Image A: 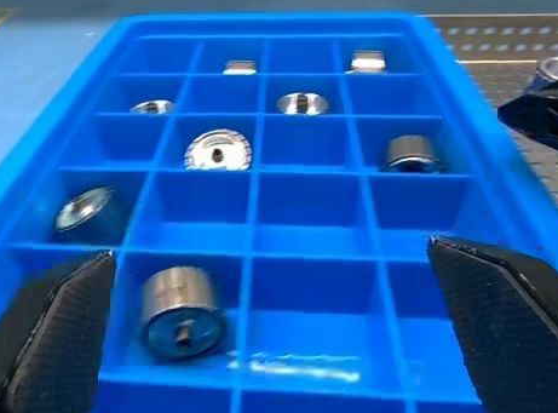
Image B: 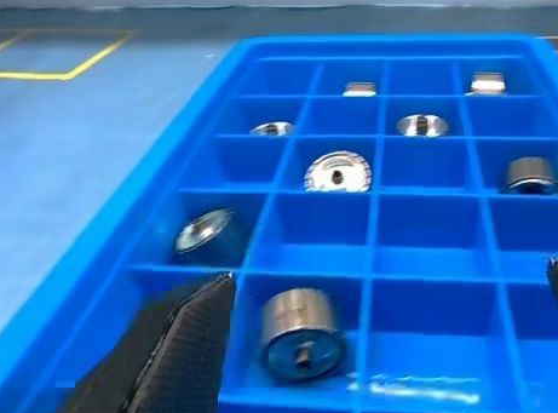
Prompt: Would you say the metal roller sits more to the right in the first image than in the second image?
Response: no

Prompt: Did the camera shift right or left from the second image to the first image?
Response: right

